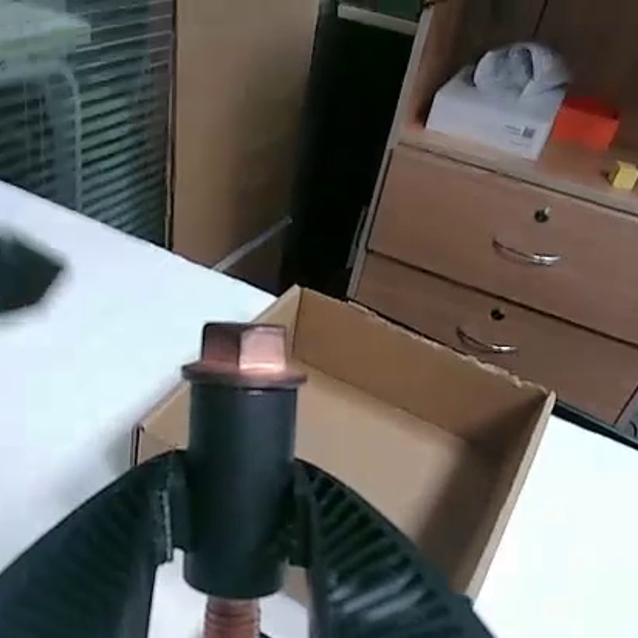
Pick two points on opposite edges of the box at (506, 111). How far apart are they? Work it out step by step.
Real span ≈ 18.9 cm
Endpoints: (439, 92), (552, 125)
Span in pixels = √((552 − 439)² + (125 − 92)²) = 118 px
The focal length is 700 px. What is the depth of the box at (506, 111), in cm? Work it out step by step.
Depth = focal length × real span ÷ span in pixels = 700 × 18.9 ÷ 118 = 112.1 cm
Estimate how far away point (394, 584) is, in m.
0.096
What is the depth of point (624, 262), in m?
1.091
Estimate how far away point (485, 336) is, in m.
1.279
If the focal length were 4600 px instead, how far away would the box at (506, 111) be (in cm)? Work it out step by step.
Depth = focal length × real span ÷ span in pixels = 4600 × 18.9 ÷ 118 = 736.8 cm
